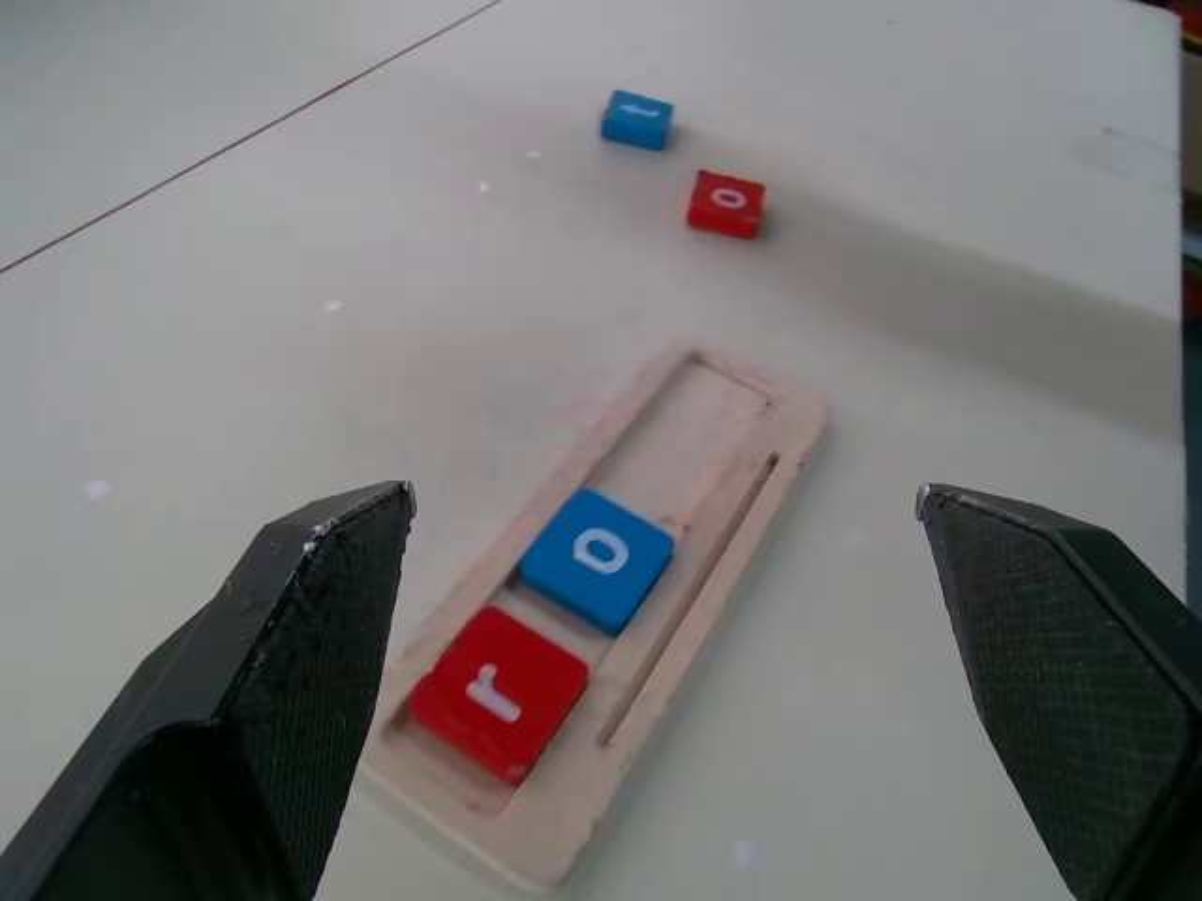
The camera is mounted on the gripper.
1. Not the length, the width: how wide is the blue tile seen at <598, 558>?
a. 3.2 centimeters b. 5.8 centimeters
a. 3.2 centimeters
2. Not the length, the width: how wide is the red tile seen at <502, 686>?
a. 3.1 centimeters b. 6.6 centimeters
a. 3.1 centimeters
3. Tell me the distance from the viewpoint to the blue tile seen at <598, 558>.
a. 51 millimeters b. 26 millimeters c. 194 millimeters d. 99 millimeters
c. 194 millimeters
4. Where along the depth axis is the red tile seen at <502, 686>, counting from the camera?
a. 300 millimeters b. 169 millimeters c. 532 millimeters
b. 169 millimeters
